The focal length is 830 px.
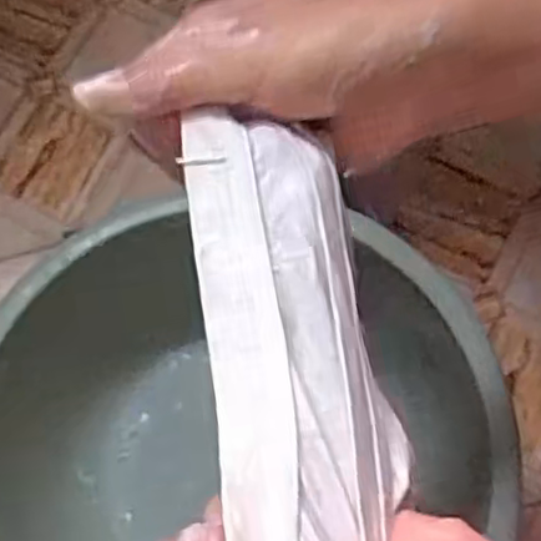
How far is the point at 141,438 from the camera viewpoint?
625mm

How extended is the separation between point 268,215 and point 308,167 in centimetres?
2.2

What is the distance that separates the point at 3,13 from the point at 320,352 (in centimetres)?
61.0

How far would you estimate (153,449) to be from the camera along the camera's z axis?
625 millimetres

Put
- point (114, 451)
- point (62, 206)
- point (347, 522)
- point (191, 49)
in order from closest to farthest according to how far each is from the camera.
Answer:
point (347, 522)
point (191, 49)
point (114, 451)
point (62, 206)

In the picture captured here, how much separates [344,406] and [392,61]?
0.385ft

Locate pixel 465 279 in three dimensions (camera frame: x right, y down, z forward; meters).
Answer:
(0.157, 0.008, 0.664)

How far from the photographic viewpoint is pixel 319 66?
0.905ft

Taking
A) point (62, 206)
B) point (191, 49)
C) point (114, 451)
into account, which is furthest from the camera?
point (62, 206)

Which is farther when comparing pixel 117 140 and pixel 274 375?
pixel 117 140

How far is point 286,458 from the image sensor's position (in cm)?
25.5

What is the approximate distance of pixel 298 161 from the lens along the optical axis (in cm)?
28.5

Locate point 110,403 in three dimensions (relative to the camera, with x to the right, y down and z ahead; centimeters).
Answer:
(-11.9, 9.9, 62.5)

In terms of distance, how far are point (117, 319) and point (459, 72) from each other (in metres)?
0.397

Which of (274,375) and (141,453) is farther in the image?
(141,453)

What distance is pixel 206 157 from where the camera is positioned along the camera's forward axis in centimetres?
28.4

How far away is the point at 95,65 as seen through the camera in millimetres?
758

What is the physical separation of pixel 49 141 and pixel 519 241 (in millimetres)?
406

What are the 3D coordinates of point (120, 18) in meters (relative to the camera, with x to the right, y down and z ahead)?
(-0.136, -0.229, 0.753)

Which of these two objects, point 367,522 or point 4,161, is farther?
point 4,161

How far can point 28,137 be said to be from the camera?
72.1 cm

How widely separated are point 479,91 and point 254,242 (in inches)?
4.14

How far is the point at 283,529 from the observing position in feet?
0.810
